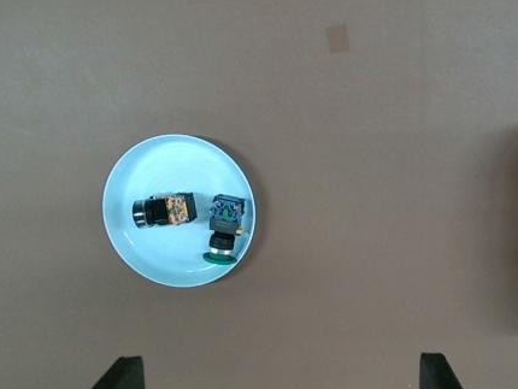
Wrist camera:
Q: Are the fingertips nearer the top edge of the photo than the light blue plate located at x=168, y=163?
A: No.
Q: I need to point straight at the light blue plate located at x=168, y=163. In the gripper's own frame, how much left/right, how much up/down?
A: Left: 16.7 centimeters / up: 5.6 centimeters.
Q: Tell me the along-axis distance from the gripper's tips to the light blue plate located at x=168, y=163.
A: 40.2 centimeters.
